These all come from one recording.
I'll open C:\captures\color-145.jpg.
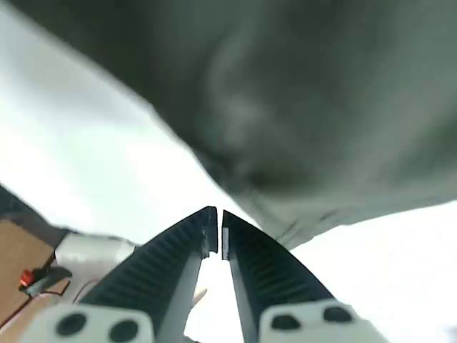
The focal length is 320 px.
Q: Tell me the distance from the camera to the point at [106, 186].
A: 18 cm or so.
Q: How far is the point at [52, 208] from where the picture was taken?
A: 22 cm, roughly.
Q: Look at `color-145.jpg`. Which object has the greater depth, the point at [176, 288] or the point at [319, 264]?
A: The farther one is the point at [319, 264].
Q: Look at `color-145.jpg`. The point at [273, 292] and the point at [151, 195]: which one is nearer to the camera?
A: The point at [273, 292] is nearer.
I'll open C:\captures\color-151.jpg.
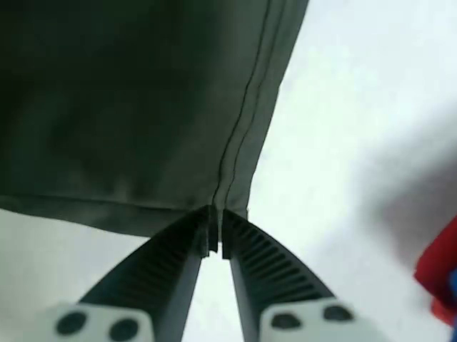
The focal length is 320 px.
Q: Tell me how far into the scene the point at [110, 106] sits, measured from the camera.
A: The camera is 14 cm from the point at [110, 106].
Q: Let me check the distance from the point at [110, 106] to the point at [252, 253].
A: That's roughly 9 cm.
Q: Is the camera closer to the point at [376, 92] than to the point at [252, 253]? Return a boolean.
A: false
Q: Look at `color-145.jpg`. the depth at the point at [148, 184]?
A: Close to 17 cm.
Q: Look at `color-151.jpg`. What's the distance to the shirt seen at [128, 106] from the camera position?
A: I'd say 14 cm.
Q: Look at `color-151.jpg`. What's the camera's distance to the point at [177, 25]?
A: Roughly 13 cm.
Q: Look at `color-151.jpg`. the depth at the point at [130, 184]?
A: It's 16 cm away.
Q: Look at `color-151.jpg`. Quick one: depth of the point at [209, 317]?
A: Depth: 19 cm.
